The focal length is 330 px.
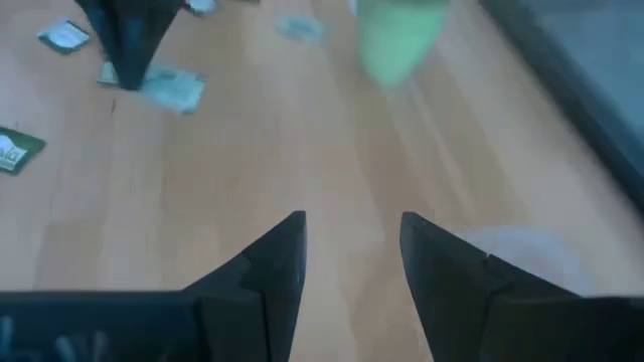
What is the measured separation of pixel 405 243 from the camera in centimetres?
10.3

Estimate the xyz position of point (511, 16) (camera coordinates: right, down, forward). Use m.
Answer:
(0.257, -0.220, 0.436)

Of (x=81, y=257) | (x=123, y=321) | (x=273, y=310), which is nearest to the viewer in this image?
(x=123, y=321)

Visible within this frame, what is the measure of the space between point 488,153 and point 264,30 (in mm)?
305

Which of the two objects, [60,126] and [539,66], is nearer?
[60,126]

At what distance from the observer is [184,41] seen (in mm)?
395

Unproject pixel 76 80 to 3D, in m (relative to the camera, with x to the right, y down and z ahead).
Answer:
(-0.267, -0.109, 0.354)

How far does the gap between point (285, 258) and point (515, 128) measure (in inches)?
14.35

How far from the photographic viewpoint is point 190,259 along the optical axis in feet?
0.866

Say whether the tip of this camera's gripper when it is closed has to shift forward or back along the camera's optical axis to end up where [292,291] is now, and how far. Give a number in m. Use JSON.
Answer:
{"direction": "back", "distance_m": 0.021}

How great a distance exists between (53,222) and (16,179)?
2.46 inches

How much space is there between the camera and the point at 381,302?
0.839 feet

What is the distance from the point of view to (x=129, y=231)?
272 millimetres

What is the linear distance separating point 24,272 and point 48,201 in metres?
0.061

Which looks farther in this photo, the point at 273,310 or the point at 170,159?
the point at 170,159

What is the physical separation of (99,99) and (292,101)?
204mm

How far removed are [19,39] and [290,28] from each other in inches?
12.49

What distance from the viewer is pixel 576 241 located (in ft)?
0.956

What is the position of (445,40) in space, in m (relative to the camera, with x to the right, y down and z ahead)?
(0.162, -0.182, 0.425)

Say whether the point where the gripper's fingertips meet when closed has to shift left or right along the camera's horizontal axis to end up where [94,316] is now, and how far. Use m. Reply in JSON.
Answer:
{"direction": "left", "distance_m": 0.034}

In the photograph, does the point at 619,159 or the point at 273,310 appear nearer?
the point at 273,310

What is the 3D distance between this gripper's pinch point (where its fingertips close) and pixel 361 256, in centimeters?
17.2

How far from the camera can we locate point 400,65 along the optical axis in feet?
1.133

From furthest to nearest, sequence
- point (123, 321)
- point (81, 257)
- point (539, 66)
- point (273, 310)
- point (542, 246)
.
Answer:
point (539, 66) → point (542, 246) → point (81, 257) → point (273, 310) → point (123, 321)

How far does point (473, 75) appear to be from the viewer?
394 mm

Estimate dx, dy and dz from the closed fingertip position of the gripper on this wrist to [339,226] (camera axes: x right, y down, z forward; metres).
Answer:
(0.006, 0.022, 0.177)

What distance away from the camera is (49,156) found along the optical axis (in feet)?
0.997
